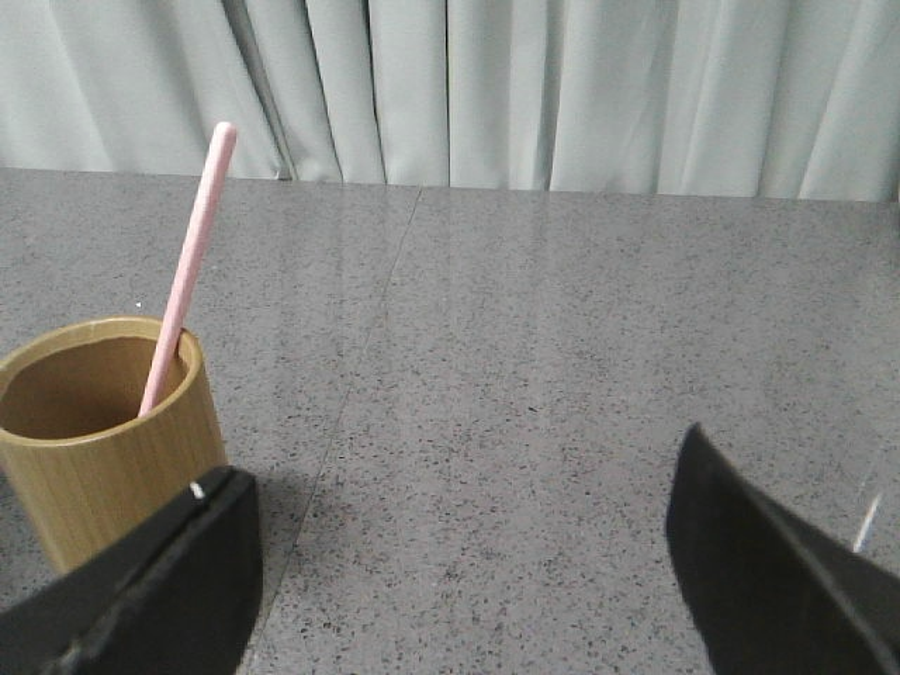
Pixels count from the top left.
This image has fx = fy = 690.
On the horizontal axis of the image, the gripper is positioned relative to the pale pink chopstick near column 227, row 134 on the right.
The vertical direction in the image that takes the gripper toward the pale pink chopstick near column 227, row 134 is up.
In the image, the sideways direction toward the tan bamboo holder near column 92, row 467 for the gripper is left.
